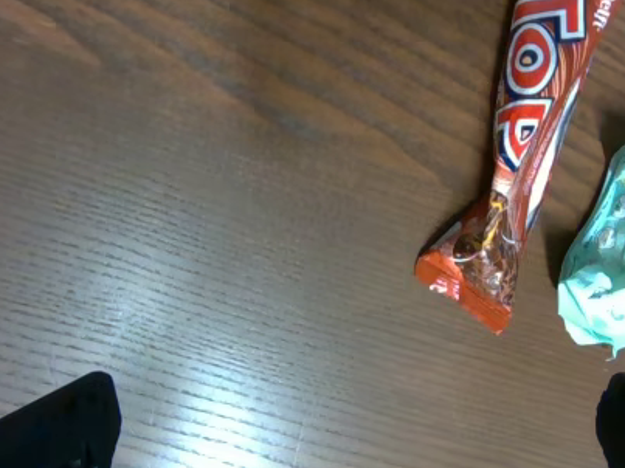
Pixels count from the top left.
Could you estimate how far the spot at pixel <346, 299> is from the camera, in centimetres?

roughly 25.6 cm

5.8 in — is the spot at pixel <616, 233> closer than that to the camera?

no

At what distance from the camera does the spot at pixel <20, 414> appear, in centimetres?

roughly 7.9 cm

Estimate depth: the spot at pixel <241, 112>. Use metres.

roughly 0.232 m

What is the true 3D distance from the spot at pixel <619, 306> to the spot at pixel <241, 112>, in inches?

roughly 7.9 in

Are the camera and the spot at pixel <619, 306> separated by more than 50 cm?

no

